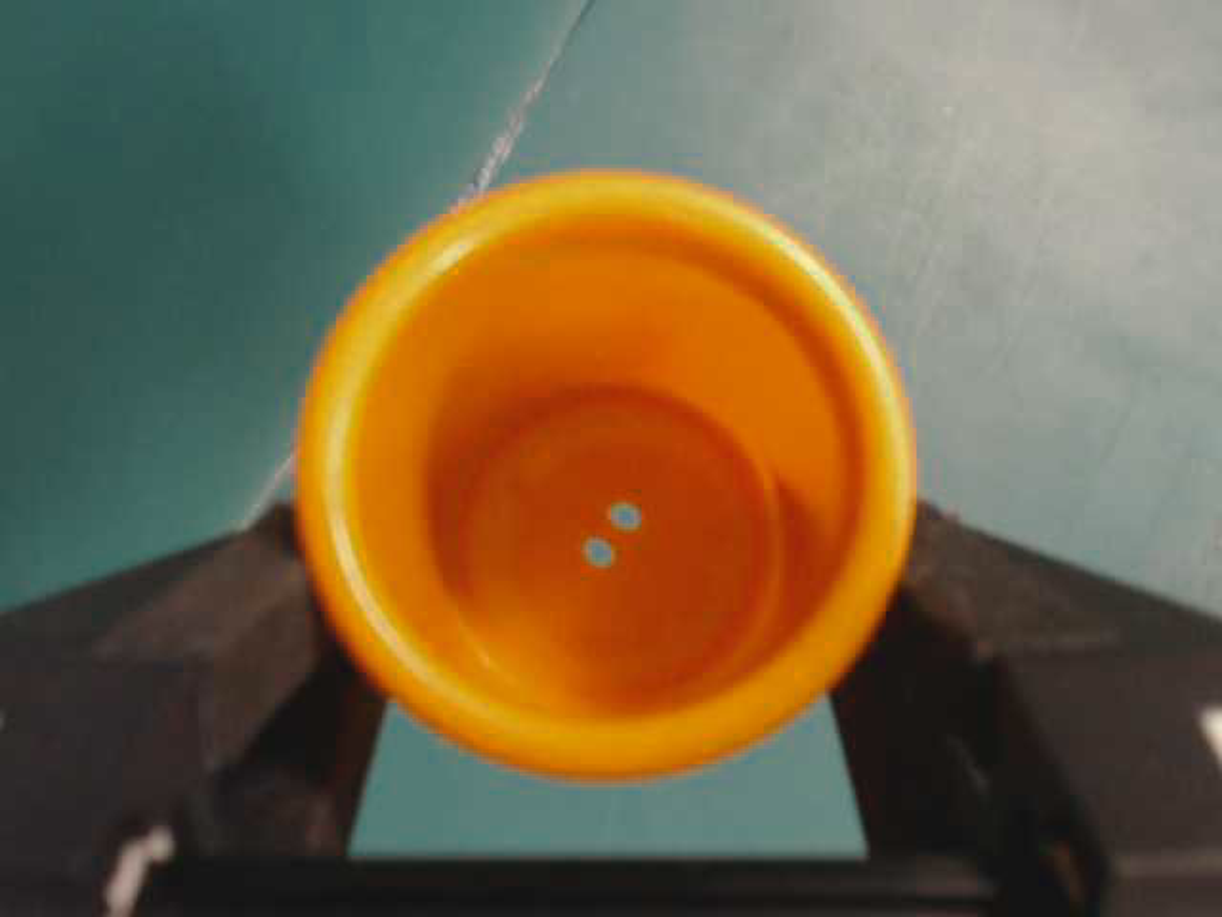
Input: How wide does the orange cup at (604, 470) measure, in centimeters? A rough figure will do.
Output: 6 cm
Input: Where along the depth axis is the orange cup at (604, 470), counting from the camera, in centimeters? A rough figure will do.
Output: 16 cm
